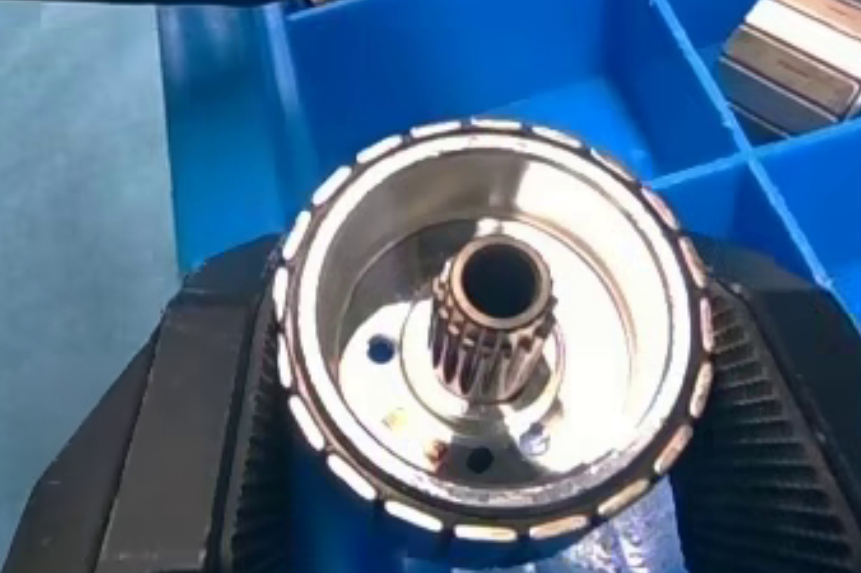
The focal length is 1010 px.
| the ribbed metal roller breadth | 3.5cm. |
| the ribbed metal roller distance from lens | 8.4cm. |
